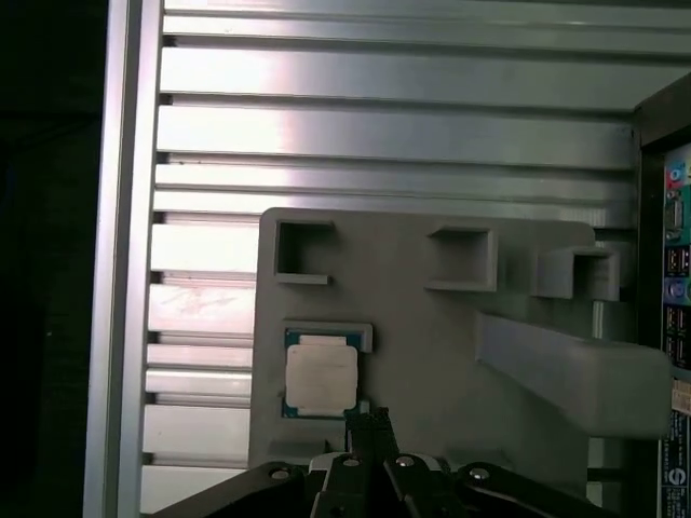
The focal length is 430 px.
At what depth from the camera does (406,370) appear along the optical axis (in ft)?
0.900

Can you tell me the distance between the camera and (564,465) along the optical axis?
0.273m

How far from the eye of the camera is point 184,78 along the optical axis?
286 millimetres

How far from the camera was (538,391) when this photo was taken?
18.3 cm

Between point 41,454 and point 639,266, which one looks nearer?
point 639,266

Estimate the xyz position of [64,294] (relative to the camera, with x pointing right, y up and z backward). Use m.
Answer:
(-0.737, -0.081, -1.121)

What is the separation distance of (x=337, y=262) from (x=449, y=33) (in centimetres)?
17.2

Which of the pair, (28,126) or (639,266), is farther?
(28,126)

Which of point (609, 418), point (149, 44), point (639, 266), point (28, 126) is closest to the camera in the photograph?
point (609, 418)

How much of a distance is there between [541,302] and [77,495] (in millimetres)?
1313

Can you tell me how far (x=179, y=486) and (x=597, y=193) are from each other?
0.338m

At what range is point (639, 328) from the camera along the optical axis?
0.873 ft

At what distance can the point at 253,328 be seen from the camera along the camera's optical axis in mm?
282

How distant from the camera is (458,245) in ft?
0.903

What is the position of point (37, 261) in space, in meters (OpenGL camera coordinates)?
(-0.810, 0.005, -1.121)

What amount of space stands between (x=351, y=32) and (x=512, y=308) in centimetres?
21.2

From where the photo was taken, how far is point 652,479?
26.7 centimetres

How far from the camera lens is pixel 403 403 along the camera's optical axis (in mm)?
274

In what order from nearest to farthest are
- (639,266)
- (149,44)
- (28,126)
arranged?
(639,266) < (149,44) < (28,126)

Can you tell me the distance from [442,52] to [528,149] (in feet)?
0.287

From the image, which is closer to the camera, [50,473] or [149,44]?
[149,44]

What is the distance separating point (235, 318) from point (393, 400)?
115 mm

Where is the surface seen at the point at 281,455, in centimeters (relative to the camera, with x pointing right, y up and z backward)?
(-3.8, -11.6, -25.8)
